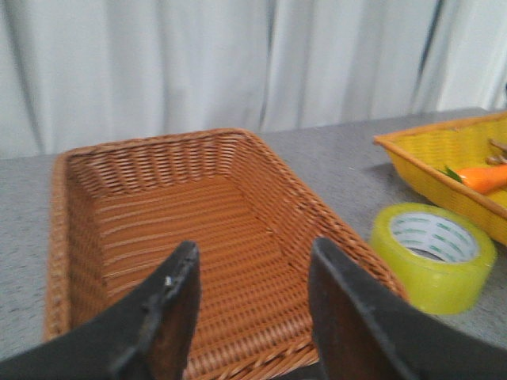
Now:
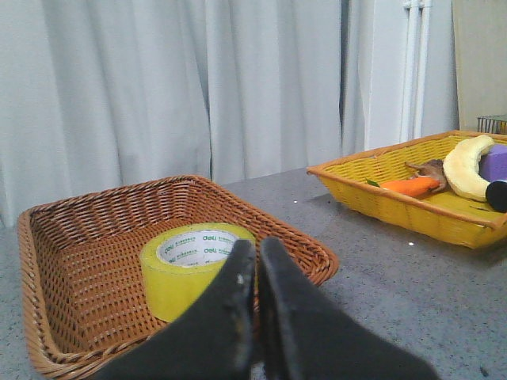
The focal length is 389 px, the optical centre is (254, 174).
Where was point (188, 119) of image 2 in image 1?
[244, 57]
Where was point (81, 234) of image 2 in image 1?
[118, 183]
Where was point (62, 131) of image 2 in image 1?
[105, 60]
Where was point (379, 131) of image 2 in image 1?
[461, 85]
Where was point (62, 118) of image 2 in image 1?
[105, 44]
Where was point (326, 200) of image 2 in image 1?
[387, 172]
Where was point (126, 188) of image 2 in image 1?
[170, 138]
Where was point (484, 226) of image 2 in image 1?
out of view
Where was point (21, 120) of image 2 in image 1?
[62, 43]
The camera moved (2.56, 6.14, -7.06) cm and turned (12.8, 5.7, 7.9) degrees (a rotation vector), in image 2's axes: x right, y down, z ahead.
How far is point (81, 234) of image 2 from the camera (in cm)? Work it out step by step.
Same point in image 1: (118, 183)
Lens distortion: small
With the camera's turn undone = (118, 183) rotated by (-12.8, -5.7, -7.9) degrees = (76, 297)
Disparity in y = 297 − 234 = 63 px
Pixels from centre = 297 − 174 = 123 px
Depth = (focal length × move down − pixels from centre × move ahead) ÷ disparity = (389 × 6.14 − 123 × (-7.06)) ÷ 63 = (2388.46 − (-868.38)) ÷ 63 = 3256.84 ÷ 63 = 51.7 cm
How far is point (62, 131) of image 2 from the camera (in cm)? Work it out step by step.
Same point in image 1: (105, 60)
Lens distortion: small
With the camera's turn undone = (105, 60) rotated by (-12.8, -5.7, -7.9) degrees = (56, 171)
Disparity in y = 171 − 131 = 40 px
Pixels from centre = 171 − 174 = -3 px
Depth = (focal length × move down − pixels from centre × move ahead) ÷ disparity = (389 × 6.14 − (-3) × (-7.06)) ÷ 40 = (2388.46 − 21.18) ÷ 40 = 2367.28 ÷ 40 = 59.2 cm
